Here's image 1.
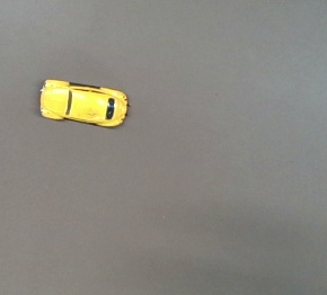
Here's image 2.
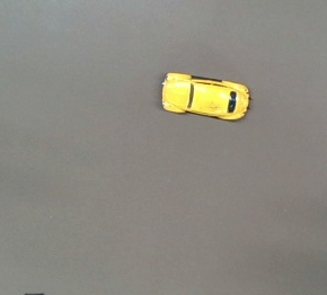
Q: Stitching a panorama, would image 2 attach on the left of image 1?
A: Yes
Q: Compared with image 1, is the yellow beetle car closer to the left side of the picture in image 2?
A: No
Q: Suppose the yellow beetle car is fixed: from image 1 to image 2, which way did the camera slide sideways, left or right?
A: Left
